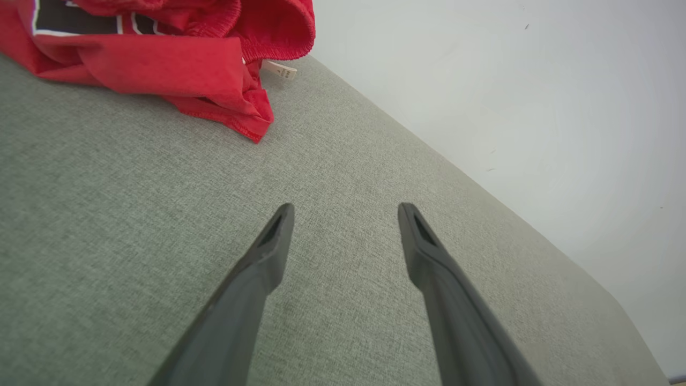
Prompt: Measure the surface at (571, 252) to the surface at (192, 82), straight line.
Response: 91 cm

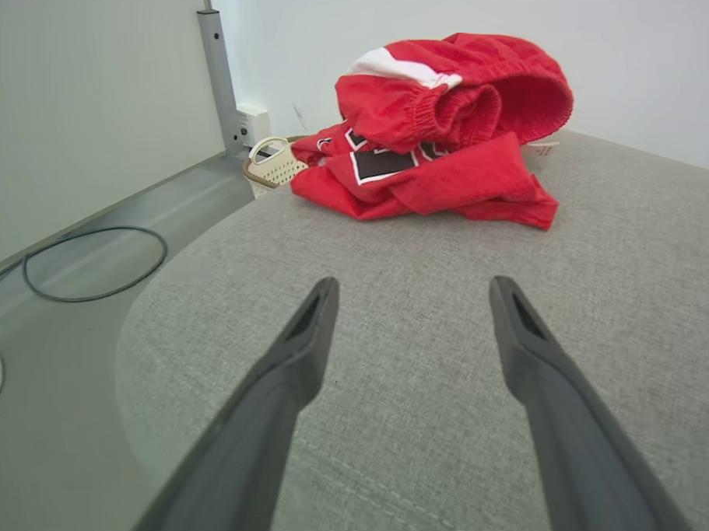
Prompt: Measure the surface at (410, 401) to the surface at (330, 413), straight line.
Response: 4 cm

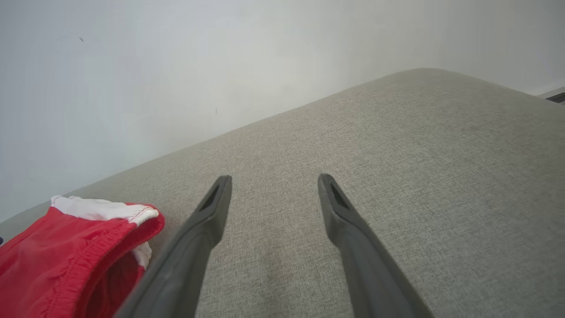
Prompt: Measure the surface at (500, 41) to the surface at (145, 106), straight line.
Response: 89 cm

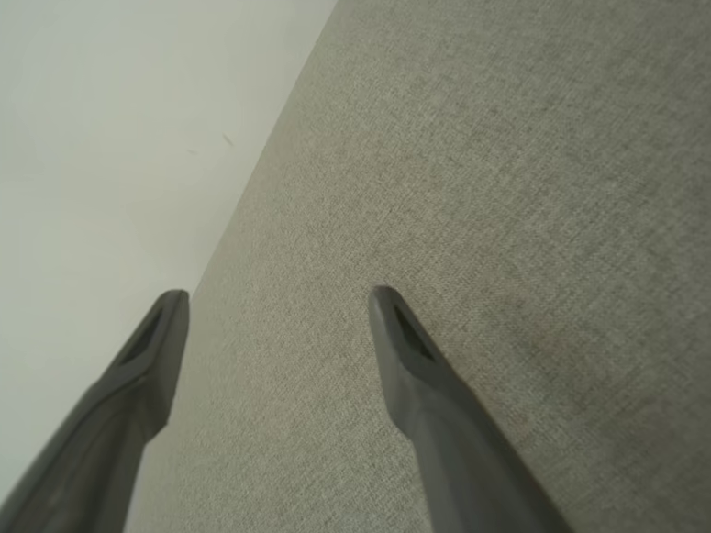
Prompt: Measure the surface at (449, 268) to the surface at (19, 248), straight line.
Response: 58 cm

